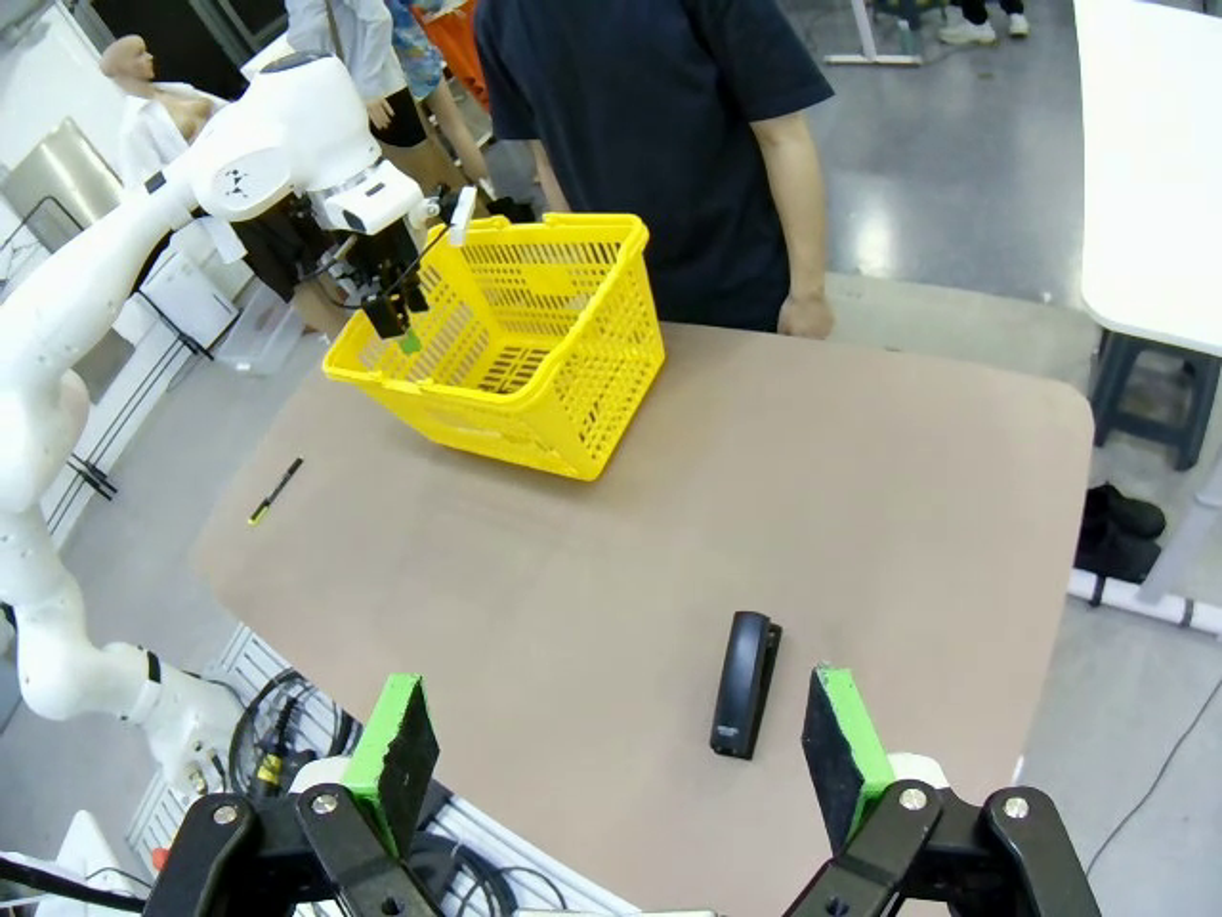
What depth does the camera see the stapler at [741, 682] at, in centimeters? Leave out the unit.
52
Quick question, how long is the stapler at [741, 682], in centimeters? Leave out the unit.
12
